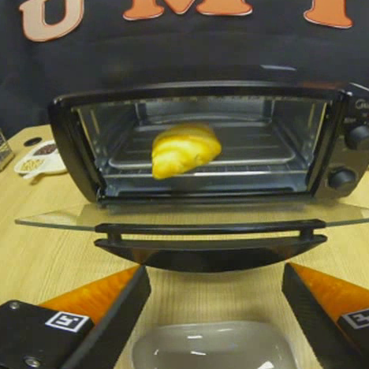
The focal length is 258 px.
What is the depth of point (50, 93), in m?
0.896
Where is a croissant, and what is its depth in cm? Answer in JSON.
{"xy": [185, 150], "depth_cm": 27.8}
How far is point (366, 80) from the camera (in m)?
0.782
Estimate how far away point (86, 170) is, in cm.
30.1
